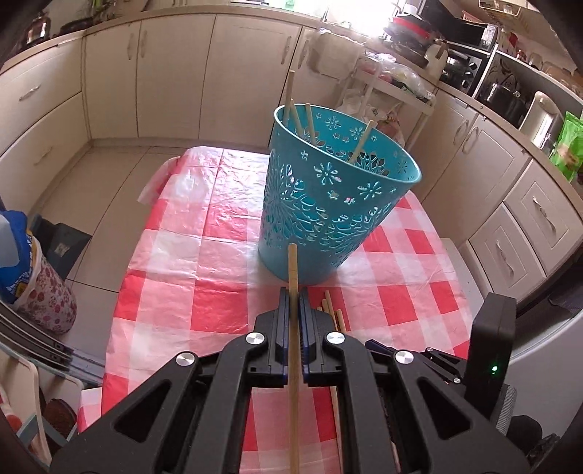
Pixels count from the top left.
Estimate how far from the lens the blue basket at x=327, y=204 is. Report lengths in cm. Roughly 15.8 centimetres
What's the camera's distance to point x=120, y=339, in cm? Roughly 15.3 centimetres
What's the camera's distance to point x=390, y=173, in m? Roughly 0.218 metres
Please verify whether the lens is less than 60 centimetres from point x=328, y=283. Yes
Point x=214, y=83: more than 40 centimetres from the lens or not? Yes
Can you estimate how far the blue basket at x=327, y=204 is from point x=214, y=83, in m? Roughly 1.043 metres
